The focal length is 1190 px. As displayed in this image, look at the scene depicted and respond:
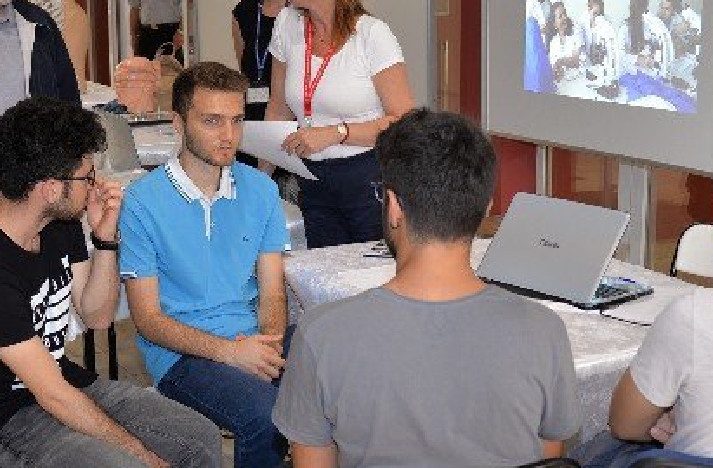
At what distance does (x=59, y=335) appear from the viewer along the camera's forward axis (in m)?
2.71

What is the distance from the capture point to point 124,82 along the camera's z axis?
15.4ft

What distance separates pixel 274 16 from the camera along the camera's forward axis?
205 inches

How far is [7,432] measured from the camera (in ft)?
8.50

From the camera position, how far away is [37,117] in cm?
247

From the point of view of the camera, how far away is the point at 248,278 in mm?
2955

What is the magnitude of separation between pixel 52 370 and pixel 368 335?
90 centimetres

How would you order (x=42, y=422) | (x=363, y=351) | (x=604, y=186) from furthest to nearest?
(x=604, y=186), (x=42, y=422), (x=363, y=351)

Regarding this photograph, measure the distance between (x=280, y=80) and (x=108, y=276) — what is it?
1.54 metres

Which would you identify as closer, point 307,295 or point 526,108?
point 307,295

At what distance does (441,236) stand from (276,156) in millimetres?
1914

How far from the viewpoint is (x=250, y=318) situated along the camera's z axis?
117 inches

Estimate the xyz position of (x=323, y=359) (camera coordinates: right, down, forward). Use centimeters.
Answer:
(-5, 20, 188)

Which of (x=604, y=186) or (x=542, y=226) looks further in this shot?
(x=604, y=186)

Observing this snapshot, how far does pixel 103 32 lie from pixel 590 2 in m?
7.51

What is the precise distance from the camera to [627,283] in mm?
2859

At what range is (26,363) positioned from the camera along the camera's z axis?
8.03 feet

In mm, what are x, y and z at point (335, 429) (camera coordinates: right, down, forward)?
(-33, 315, 1928)

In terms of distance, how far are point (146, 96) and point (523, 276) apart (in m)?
2.39

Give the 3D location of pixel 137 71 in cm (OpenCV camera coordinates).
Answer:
(-85, -63, 468)

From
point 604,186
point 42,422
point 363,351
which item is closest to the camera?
point 363,351

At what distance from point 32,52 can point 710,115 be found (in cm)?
233

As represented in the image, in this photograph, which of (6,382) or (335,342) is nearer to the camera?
(335,342)
